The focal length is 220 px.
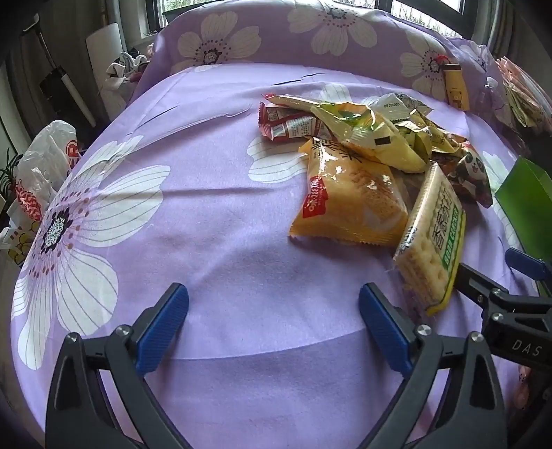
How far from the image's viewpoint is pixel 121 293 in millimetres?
102

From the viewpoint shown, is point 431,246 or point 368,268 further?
point 368,268

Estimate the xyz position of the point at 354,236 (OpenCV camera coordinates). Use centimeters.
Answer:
(4.8, 0.7, 12.3)

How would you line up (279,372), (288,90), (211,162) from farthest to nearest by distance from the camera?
(288,90) → (211,162) → (279,372)

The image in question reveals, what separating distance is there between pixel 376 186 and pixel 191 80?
0.349 metres

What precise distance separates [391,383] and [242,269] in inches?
4.18

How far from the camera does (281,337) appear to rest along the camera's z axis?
9.6 centimetres

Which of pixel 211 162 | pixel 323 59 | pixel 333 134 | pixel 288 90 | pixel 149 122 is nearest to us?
pixel 333 134

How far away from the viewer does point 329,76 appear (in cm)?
31.8

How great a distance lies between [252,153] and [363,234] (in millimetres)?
115

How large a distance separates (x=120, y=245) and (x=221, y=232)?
7.6cm

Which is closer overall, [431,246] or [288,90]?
[431,246]

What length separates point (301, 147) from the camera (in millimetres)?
174

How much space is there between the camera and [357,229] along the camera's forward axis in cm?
12.2

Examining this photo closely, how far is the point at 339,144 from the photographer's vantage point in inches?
5.88

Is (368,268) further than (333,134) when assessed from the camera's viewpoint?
No

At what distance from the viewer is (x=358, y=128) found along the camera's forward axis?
0.414ft

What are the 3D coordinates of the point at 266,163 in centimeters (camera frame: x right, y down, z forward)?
(-0.7, -5.0, 17.2)

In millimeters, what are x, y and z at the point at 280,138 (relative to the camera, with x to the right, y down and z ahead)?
(4, -76, 179)

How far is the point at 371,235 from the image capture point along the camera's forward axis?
0.396 ft

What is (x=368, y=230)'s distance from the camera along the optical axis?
121 millimetres

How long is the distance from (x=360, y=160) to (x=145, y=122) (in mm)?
245
